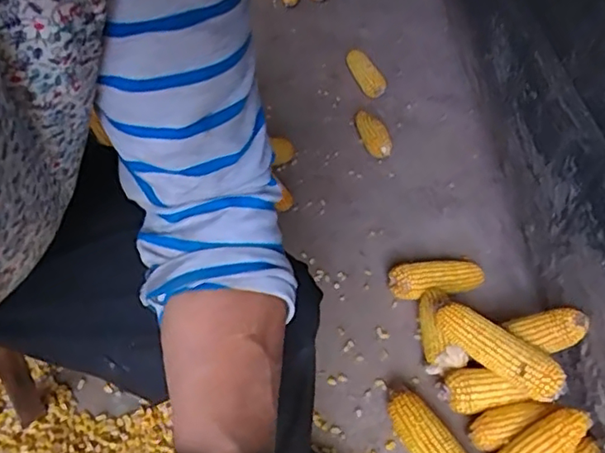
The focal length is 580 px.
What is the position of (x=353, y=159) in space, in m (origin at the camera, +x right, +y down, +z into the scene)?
(0.110, -0.144, 1.250)

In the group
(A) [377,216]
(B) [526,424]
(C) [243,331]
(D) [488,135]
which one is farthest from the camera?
(D) [488,135]

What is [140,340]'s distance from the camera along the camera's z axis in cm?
37.7

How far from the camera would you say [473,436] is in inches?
30.88

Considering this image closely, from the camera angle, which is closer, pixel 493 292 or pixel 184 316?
pixel 184 316

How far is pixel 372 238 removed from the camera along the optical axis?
1.064 metres

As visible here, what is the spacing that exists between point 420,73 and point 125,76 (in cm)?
142.9

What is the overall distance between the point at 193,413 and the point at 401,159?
105.3 cm

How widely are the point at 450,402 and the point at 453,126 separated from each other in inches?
30.46

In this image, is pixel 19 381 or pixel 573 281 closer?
pixel 19 381

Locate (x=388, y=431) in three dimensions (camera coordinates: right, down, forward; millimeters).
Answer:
(119, 283, 798)

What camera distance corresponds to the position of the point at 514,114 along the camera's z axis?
3.706 feet

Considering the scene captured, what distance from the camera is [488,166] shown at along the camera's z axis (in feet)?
4.001

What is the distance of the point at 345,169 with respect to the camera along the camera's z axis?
1.219 meters

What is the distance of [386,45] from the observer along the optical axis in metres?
1.668

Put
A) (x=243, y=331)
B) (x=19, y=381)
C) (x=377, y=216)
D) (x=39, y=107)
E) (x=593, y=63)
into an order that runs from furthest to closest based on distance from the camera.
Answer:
(x=377, y=216) > (x=593, y=63) > (x=19, y=381) > (x=243, y=331) > (x=39, y=107)

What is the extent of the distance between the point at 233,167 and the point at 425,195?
3.123ft

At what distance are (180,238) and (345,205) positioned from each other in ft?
2.788

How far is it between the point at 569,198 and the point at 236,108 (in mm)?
742

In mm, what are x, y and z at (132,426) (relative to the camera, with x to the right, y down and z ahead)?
(-222, 262, 756)

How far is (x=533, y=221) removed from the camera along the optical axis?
3.401 ft

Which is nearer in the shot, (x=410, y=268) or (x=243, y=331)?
(x=243, y=331)

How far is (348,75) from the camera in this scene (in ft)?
4.873
